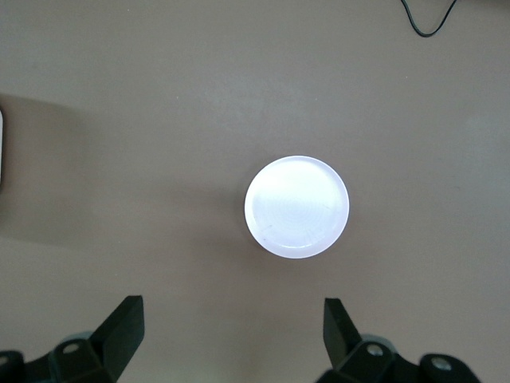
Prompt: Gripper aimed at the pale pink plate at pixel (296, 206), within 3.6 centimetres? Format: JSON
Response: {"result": false}

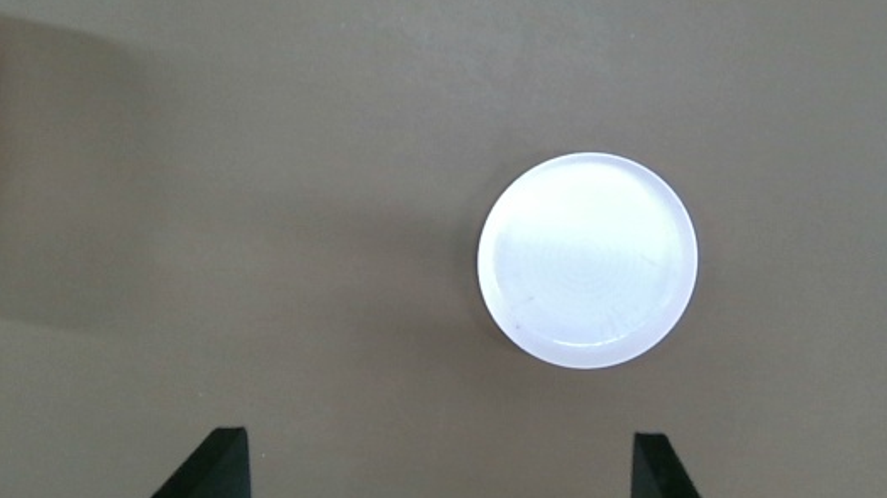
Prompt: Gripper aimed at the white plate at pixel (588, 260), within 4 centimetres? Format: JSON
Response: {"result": false}

